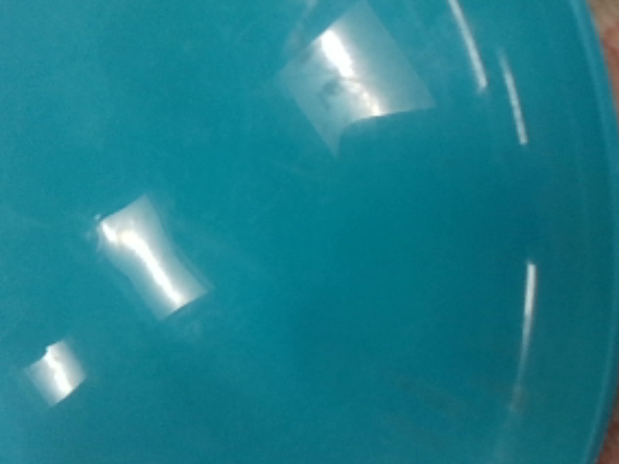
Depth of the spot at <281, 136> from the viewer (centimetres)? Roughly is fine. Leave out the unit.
10
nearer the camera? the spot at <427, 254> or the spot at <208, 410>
spot at <427, 254>
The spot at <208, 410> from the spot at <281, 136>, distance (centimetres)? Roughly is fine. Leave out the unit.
5
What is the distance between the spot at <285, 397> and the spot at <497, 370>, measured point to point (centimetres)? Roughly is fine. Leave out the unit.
3
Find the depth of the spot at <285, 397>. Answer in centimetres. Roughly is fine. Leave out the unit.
11
